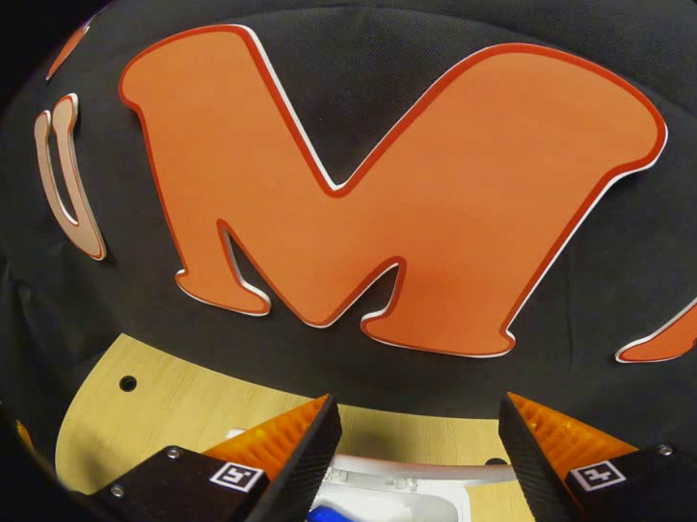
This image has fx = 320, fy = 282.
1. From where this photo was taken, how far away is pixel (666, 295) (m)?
About 0.162 m.
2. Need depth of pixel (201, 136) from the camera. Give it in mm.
About 165 mm.
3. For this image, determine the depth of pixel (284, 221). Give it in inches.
About 7.7 in.
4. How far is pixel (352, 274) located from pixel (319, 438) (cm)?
About 13.0 cm.
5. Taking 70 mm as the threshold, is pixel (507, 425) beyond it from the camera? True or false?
True.
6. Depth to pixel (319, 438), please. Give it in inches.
About 4.4 in.
